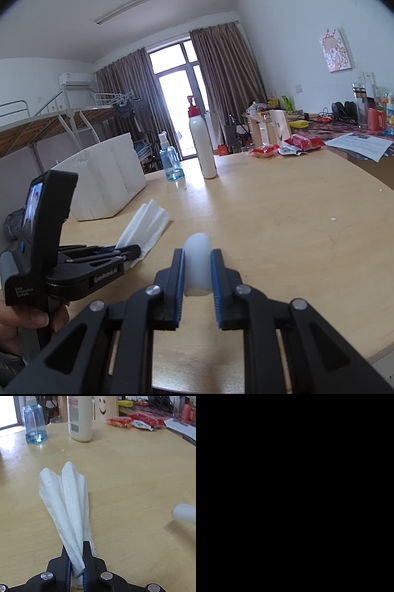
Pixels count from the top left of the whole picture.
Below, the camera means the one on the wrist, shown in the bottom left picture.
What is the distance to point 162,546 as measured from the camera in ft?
0.459

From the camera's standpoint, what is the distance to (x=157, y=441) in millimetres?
367

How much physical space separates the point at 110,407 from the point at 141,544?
884 millimetres

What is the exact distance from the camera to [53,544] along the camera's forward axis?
0.134 meters

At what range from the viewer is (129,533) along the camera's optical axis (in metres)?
0.150

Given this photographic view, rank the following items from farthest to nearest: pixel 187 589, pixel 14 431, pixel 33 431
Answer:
pixel 14 431 → pixel 33 431 → pixel 187 589

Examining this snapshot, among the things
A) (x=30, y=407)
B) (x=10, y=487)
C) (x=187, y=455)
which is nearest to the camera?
(x=10, y=487)

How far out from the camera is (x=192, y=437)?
0.480 meters

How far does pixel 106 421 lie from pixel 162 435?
6.94 inches

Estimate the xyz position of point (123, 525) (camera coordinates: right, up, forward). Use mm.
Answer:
(27, -32, 158)

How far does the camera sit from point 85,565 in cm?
8.5

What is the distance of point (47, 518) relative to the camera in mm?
157

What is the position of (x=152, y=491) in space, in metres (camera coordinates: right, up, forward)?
(0.077, 0.005, 0.206)

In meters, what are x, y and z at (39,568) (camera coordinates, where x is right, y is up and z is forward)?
(-0.048, -0.063, 0.114)

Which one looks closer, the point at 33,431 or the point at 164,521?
the point at 164,521

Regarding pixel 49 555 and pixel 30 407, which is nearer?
pixel 49 555

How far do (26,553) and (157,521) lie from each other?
0.142 metres

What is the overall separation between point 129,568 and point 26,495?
0.149 meters

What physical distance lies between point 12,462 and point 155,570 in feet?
0.902

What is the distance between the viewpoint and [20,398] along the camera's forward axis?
2.631 metres

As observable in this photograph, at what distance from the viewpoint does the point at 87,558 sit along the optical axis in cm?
9.1

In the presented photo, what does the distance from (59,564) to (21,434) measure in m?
0.403

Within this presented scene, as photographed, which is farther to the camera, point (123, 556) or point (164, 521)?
point (164, 521)
